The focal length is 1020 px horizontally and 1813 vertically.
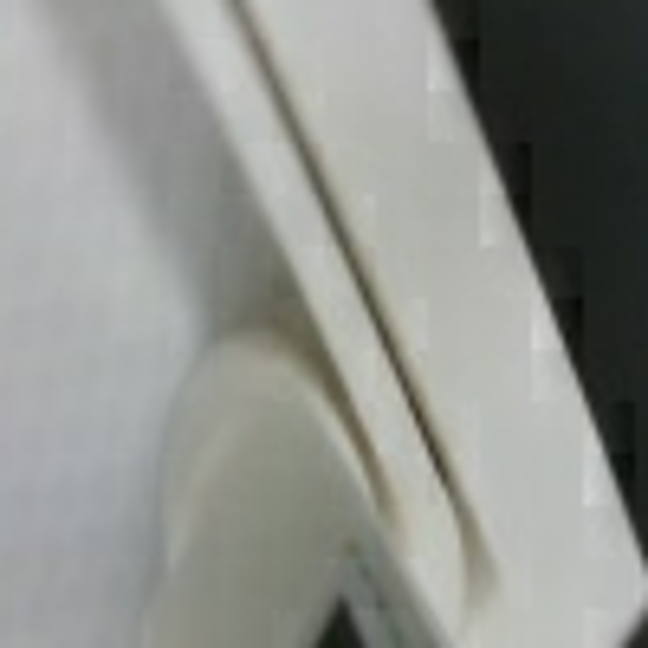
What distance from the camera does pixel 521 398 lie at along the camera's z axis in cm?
16.1

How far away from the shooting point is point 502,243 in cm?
15.7

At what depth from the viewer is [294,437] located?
0.137 m

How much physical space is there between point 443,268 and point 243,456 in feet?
0.116

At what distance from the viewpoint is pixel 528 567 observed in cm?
16.5

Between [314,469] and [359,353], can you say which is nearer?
[314,469]

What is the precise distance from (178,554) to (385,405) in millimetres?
34

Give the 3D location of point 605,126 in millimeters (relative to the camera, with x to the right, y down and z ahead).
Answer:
(52, -20, 190)

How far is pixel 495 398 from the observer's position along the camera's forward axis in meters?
0.160

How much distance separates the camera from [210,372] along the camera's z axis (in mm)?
169

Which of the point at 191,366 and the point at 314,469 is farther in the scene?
the point at 191,366

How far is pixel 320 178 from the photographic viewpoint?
15.1 cm

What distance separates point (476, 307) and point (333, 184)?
25 mm

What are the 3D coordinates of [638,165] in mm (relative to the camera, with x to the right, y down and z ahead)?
(59, -17, 192)

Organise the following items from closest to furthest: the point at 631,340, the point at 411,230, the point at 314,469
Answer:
the point at 314,469 → the point at 411,230 → the point at 631,340

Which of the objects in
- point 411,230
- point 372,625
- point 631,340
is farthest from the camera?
point 631,340

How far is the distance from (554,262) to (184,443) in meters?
0.073

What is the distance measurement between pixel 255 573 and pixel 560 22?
0.093 m

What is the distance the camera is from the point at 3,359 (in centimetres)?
16.8

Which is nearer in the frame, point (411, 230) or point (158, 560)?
point (411, 230)

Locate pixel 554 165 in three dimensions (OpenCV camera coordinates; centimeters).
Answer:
(4.2, -1.6, 18.8)

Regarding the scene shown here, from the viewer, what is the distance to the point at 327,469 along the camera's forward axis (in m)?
0.127
